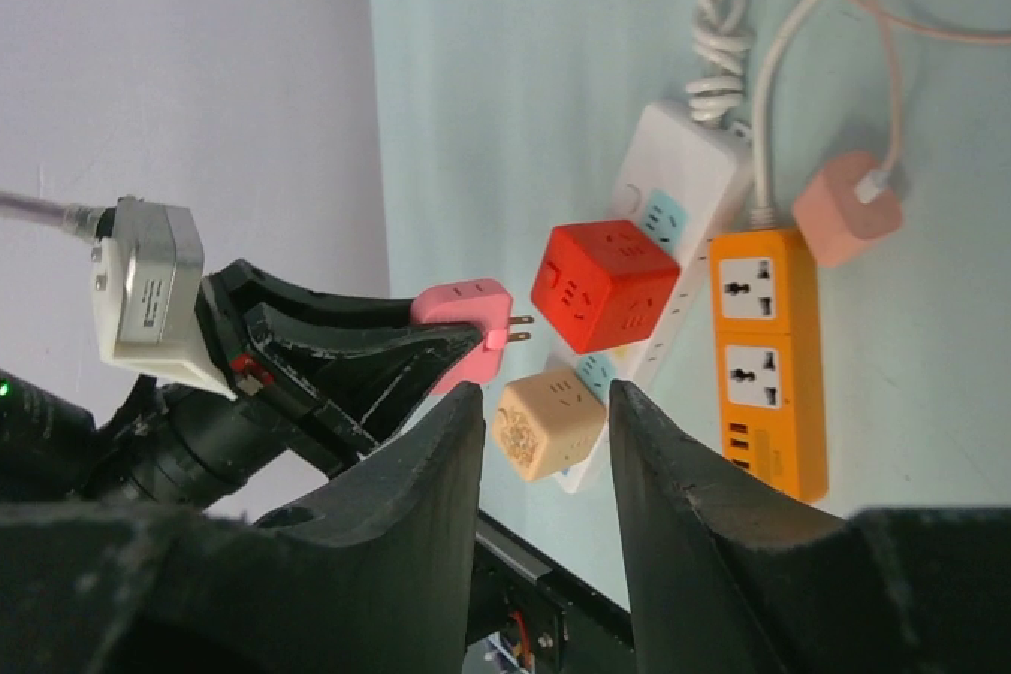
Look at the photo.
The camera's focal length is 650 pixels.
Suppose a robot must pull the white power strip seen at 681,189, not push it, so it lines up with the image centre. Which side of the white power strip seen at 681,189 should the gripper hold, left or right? Left
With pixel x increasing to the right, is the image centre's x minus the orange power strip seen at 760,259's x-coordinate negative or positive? Negative
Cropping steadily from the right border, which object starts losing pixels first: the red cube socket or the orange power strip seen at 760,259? The orange power strip
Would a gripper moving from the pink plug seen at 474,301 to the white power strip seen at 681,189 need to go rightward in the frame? Yes
